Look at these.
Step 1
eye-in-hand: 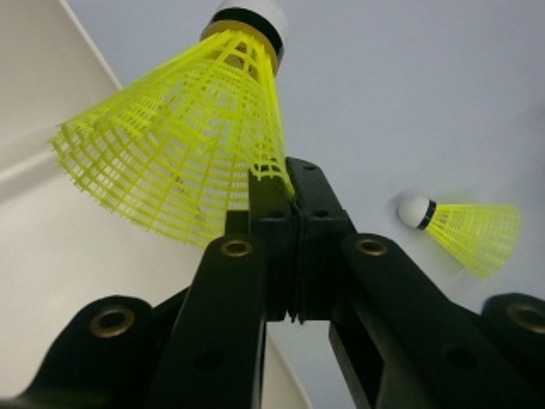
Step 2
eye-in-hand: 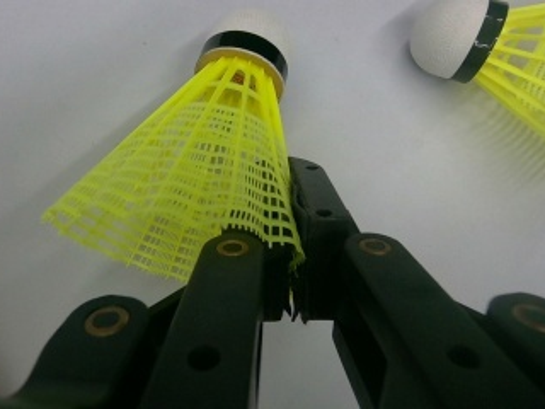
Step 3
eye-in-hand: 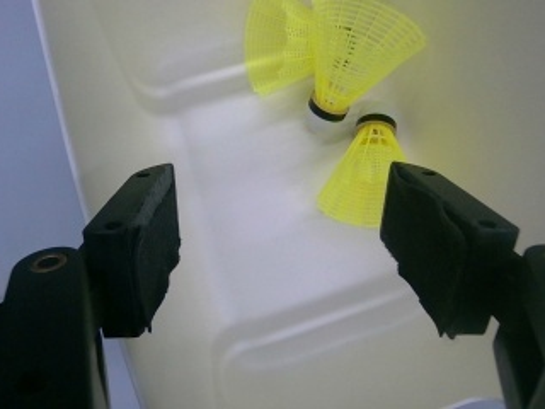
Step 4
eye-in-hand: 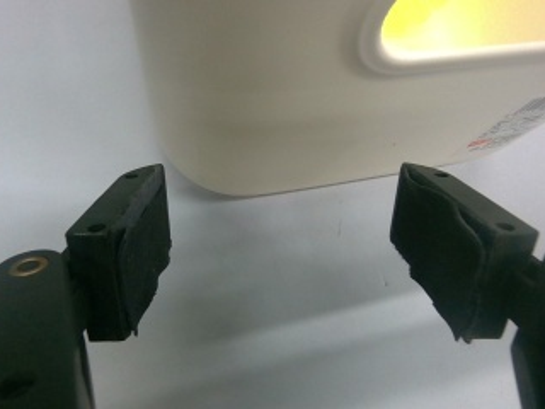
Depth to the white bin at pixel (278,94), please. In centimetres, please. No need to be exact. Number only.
9
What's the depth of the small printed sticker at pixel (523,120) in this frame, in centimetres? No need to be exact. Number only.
14
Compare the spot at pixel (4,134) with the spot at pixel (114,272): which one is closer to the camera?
spot at pixel (114,272)
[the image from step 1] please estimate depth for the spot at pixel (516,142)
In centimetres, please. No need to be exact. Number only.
38
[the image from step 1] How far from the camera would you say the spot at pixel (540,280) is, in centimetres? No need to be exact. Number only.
35
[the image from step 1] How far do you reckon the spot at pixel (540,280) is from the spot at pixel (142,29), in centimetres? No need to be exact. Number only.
42
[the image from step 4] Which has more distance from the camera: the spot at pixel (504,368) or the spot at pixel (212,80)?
spot at pixel (504,368)
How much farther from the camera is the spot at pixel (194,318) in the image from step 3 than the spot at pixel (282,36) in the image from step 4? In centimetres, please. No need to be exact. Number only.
17
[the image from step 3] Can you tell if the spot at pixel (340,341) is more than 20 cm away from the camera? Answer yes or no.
Yes
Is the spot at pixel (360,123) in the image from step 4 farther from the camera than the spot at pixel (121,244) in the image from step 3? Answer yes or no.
Yes
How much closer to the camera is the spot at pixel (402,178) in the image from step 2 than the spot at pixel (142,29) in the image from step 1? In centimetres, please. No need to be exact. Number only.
16
